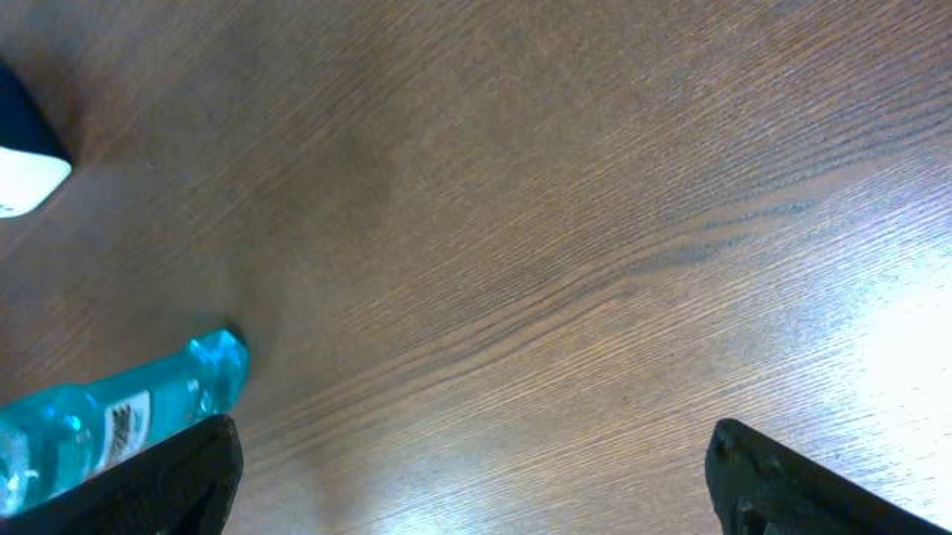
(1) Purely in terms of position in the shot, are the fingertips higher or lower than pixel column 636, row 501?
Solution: Higher.
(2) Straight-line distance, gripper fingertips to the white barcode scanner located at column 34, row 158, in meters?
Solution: 0.41 m.
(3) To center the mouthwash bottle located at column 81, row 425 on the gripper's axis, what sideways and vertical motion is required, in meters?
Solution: 0.21 m left, 0.11 m down.
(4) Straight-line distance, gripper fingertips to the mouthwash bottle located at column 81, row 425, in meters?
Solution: 0.27 m.
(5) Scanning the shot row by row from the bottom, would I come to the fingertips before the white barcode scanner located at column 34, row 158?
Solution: Yes.
